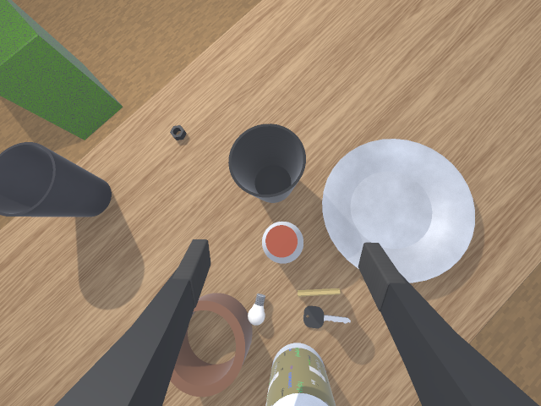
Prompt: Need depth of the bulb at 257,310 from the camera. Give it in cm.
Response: 28.7 centimetres.

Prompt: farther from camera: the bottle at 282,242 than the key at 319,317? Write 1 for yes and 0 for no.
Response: 0

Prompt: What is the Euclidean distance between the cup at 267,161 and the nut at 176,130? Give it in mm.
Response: Somewhere around 157 millimetres.

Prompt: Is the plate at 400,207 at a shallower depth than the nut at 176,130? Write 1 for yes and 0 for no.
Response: 1

